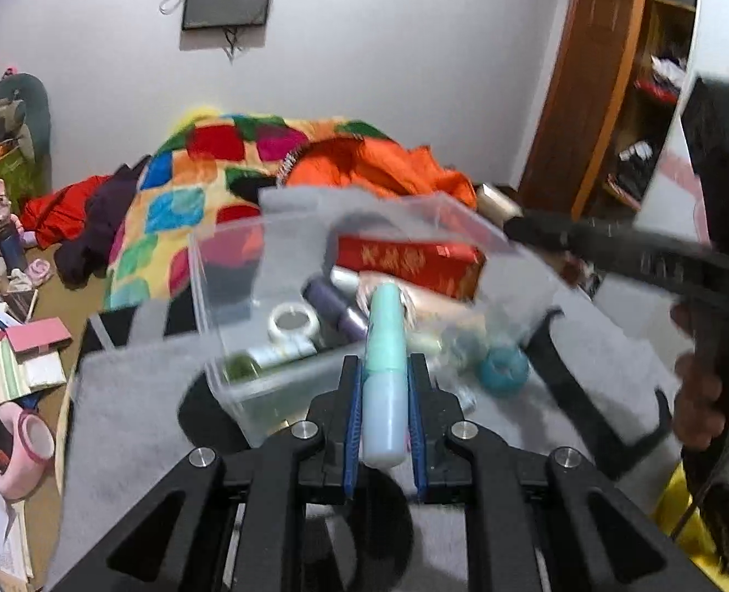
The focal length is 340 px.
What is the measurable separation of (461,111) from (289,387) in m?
2.188

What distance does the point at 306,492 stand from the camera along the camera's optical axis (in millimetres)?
66

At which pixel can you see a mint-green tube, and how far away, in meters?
[385, 365], 0.116 meters

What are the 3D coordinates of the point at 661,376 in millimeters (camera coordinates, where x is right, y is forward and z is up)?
(333, 262, -97)

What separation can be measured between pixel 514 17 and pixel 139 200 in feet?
7.493

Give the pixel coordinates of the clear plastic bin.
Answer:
(211, 310)

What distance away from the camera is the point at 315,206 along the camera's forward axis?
1.390 ft

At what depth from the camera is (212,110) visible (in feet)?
4.483

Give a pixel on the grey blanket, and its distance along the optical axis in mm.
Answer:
[128, 420], 183 mm

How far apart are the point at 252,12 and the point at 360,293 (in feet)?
5.071

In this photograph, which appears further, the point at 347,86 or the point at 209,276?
the point at 347,86

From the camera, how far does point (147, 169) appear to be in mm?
656

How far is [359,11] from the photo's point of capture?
124.6 centimetres

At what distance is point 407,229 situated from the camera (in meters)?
0.340

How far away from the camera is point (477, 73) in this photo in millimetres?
1686

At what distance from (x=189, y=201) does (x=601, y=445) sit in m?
0.748

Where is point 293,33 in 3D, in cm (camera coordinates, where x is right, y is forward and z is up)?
(-36.8, 124.1, 125.6)

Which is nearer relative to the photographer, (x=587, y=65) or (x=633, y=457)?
(x=633, y=457)

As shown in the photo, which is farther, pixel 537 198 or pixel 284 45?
pixel 537 198

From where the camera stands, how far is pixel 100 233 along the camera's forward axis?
62.6 cm
